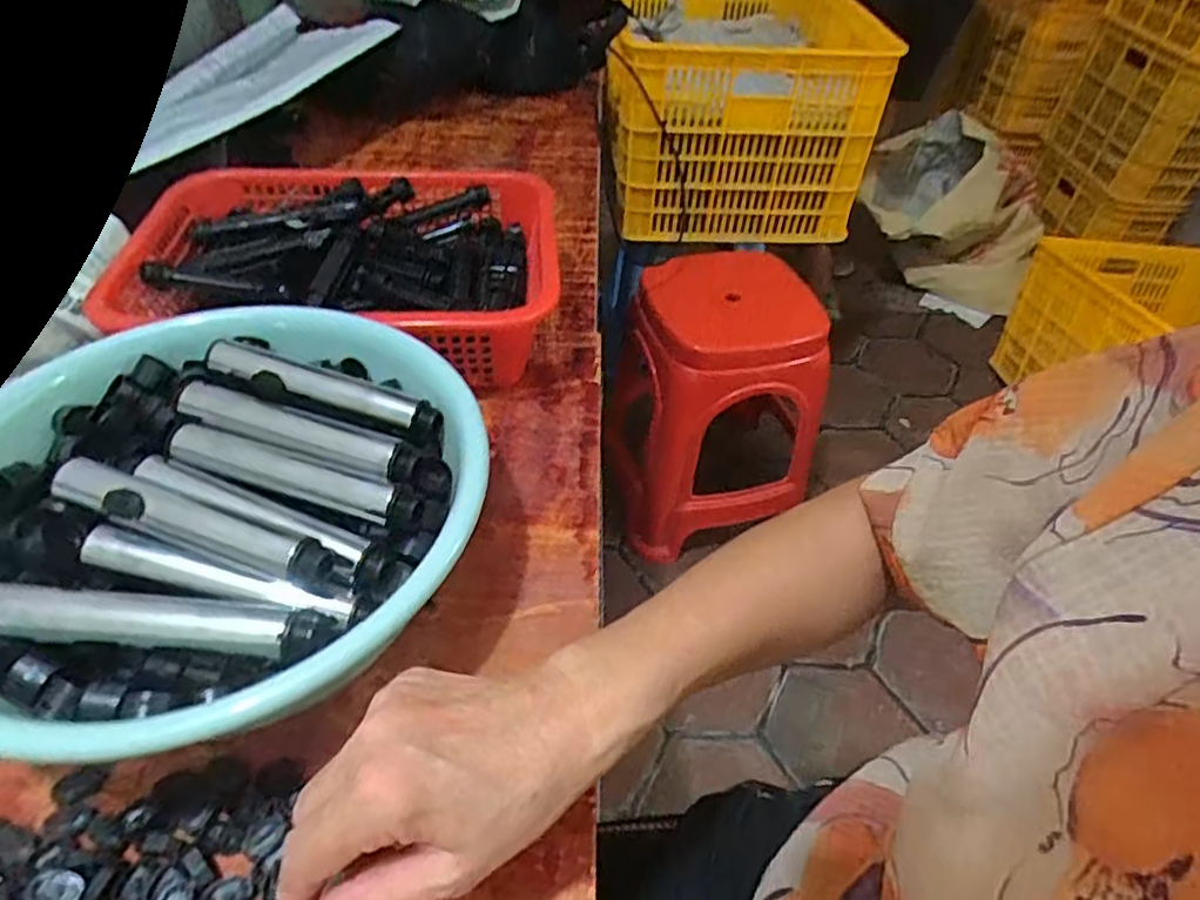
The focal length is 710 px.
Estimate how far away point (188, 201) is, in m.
0.564
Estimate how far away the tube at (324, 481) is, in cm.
40.7
